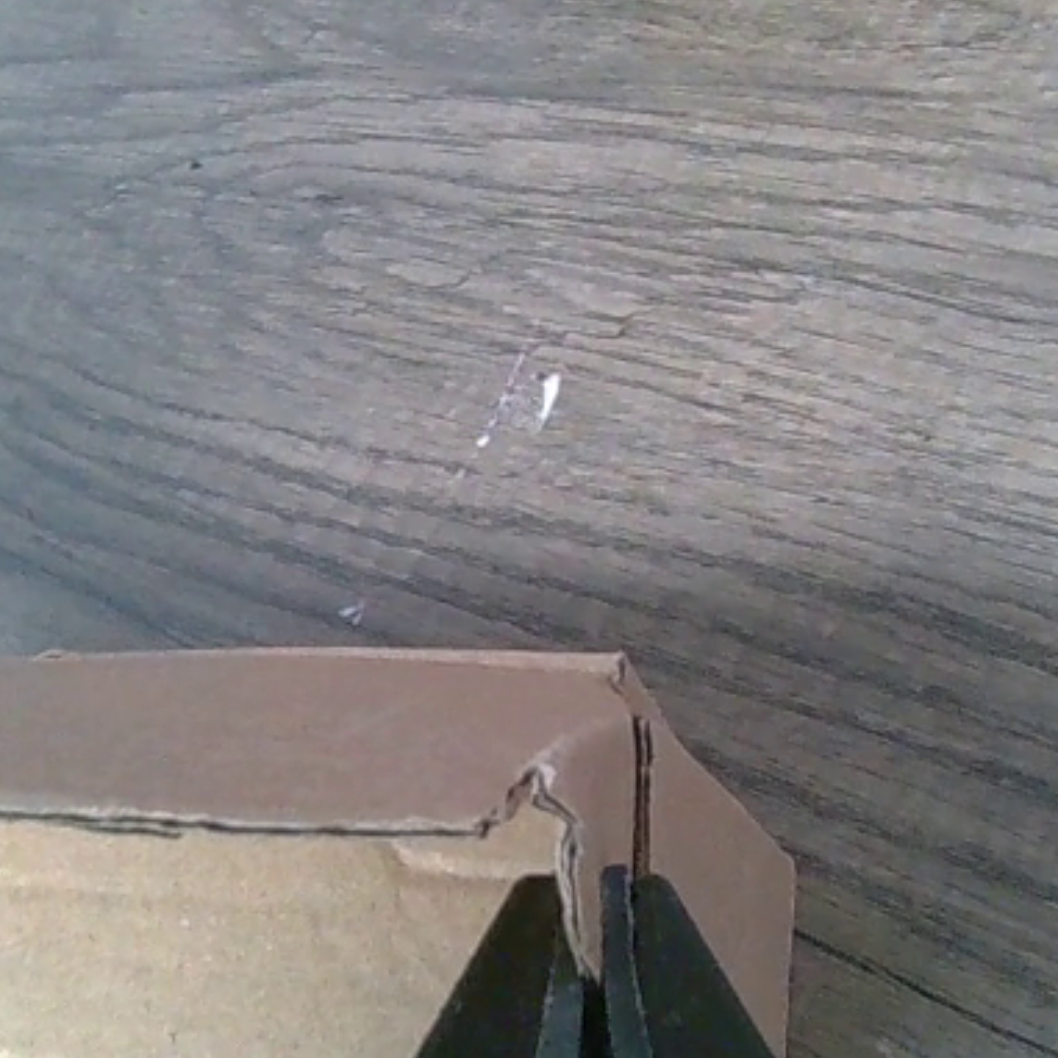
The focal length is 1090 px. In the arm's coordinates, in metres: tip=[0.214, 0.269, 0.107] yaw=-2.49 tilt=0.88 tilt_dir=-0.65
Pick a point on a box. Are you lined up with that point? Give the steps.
Box: pixel (87, 920)
Going straight down, the gripper lands at: (590, 943)
Offset right in the picture: about -0.055 m
Offset up in the picture: about 0.003 m
Picture right, in the arm's axes = (cos(yaw), sin(yaw)) = (cos(-2.49), sin(-2.49)) = (-0.795, -0.606)
Picture up, in the arm's axes = (-sin(yaw), cos(yaw)) = (0.606, -0.795)
Move = offset right * picture right + offset up * picture up = -0.055 * (-0.795, -0.606) + 0.003 * (0.606, -0.795) = (0.046, 0.031) m
Target = tip + move = (0.214, 0.269) + (0.046, 0.031) = (0.260, 0.300) m
Distance to move = sqrt(0.046^2 + 0.031^2) = 0.055 m
Lined up (within 0.02 m)? 0.055 >= 0.02, so no
